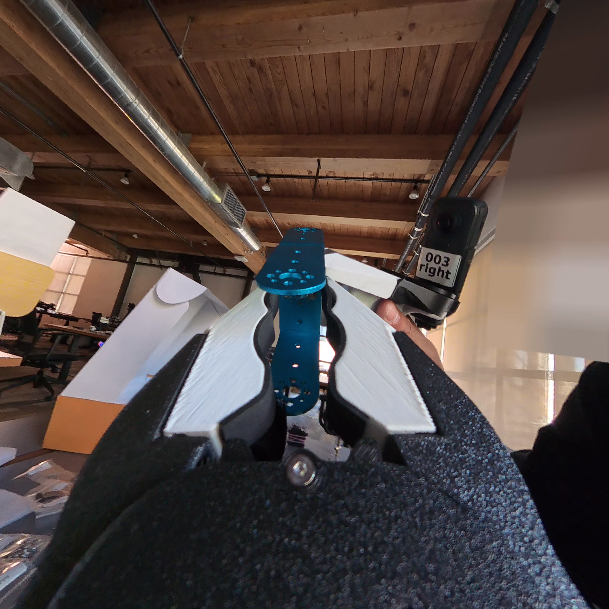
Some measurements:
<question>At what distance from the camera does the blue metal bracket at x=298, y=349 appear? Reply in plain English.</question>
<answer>In this image, the depth of the blue metal bracket at x=298, y=349 is roughly 132 mm.</answer>
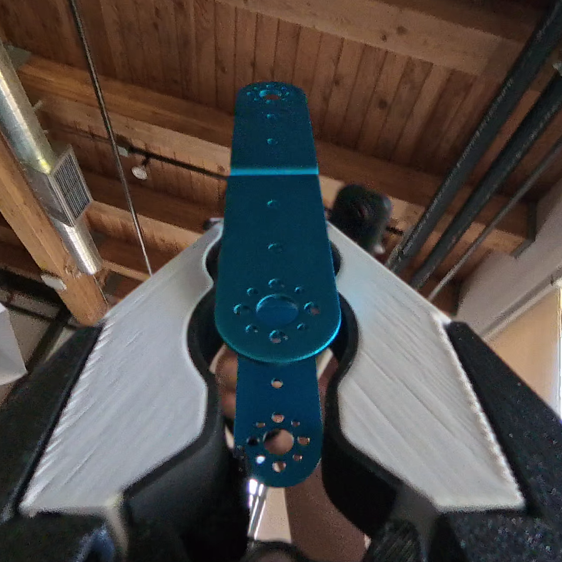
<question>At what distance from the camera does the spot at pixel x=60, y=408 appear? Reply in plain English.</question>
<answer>In this image, the depth of the spot at pixel x=60, y=408 is roughly 76 mm.</answer>
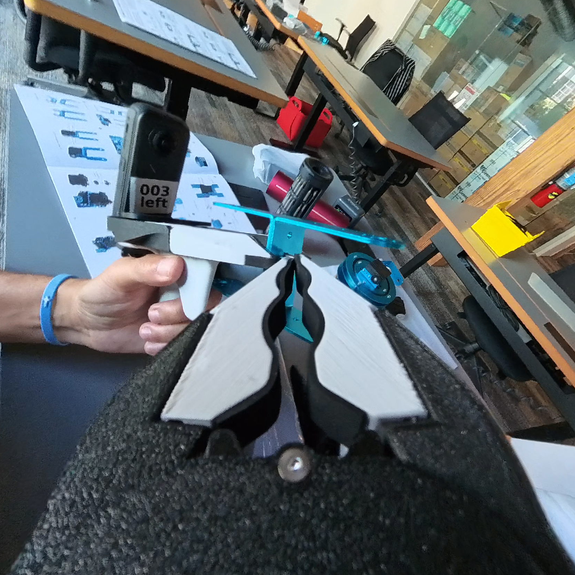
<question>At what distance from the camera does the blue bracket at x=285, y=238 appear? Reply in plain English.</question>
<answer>In this image, the depth of the blue bracket at x=285, y=238 is roughly 146 mm.</answer>
